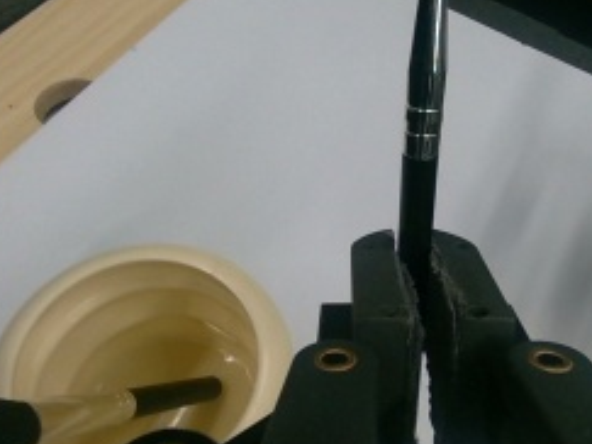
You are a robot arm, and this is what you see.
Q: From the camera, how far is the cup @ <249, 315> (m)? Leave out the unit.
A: 0.191
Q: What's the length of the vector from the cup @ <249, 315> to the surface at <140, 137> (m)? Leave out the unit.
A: 0.205
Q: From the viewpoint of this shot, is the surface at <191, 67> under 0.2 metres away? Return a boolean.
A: false
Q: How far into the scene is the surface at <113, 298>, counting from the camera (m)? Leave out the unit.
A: 0.224
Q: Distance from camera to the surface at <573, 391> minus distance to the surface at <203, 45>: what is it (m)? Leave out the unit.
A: -0.344
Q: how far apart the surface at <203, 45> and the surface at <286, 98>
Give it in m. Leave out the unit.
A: 0.076
